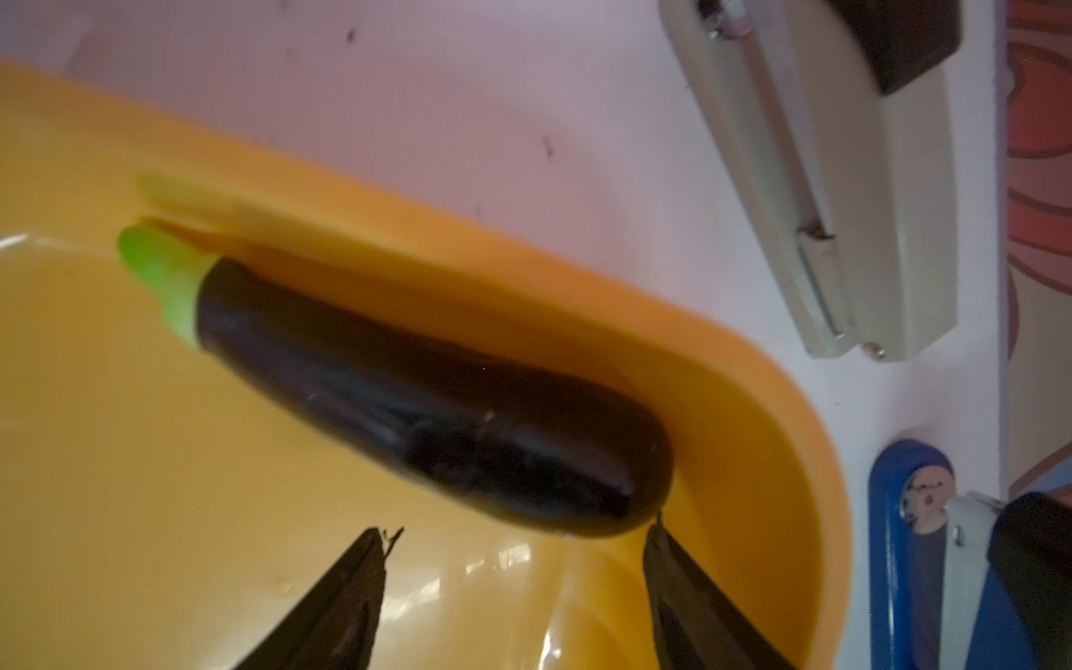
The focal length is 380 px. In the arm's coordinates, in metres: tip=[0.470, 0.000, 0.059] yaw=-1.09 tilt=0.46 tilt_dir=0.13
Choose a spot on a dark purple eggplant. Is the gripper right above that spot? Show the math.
Dark purple eggplant: at (406, 394)
Spot straight below the gripper: (516, 536)
Gap right in the image: about -0.028 m
Gap up in the image: about 0.037 m
Image right, in the arm's axes = (cos(yaw), sin(yaw)) = (cos(-1.09), sin(-1.09)) = (0.462, -0.887)
Image up, in the arm's axes = (-sin(yaw), cos(yaw)) = (0.887, 0.462)
Move = gap right * image right + gap up * image up = -0.028 * (0.462, -0.887) + 0.037 * (0.887, 0.462) = (0.020, 0.042) m
New position = tip + move = (0.470, 0.000) + (0.020, 0.042) = (0.490, 0.042) m
Length of the move = sqrt(0.020^2 + 0.042^2) = 0.047 m
Lined up (within 0.02 m)? 0.047 >= 0.02, so no
